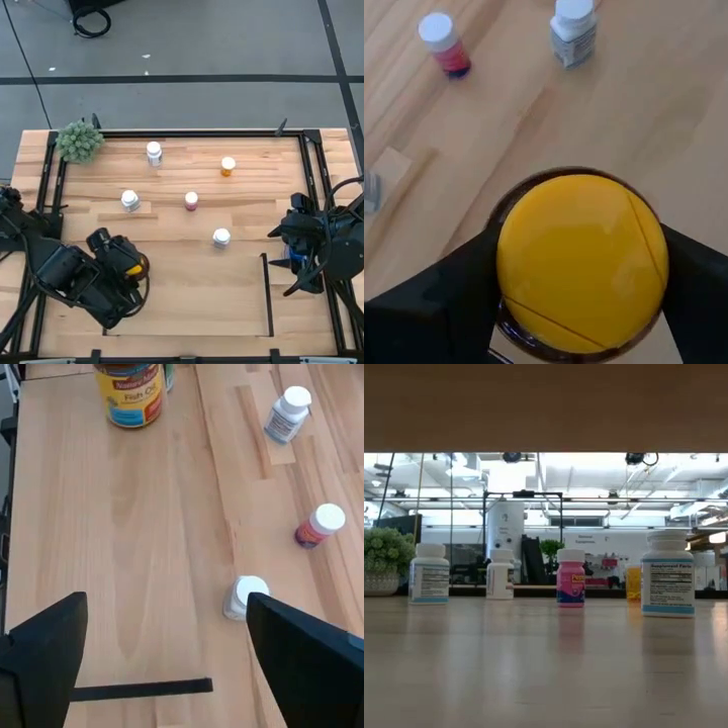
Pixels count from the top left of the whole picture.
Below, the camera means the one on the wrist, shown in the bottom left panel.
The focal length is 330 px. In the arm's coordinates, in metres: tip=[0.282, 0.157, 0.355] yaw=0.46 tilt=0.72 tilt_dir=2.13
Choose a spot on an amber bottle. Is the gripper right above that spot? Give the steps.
Amber bottle: pixel (133, 393)
Going straight down, the gripper lands at: (171, 647)
Gap right in the picture ≈ -0.033 m
Gap up in the picture ≈ 0.257 m
Picture right, in the arm's axes = (cos(yaw), sin(yaw)) = (cos(0.46), sin(0.46)) = (0.896, 0.444)
Picture up, in the arm's axes = (-sin(yaw), cos(yaw)) = (-0.444, 0.896)
Move = gap right × picture right + gap up × picture up = -0.033 × (0.896, 0.444) + 0.257 × (-0.444, 0.896) = (-0.144, 0.216) m
Target = tip + move = (0.282, 0.157) + (-0.144, 0.216) = (0.138, 0.373) m
Length of the move = √((-0.144)² + 0.216²) = 0.260 m
Lined up (within 0.02 m)? 0.260 ≥ 0.02, so no
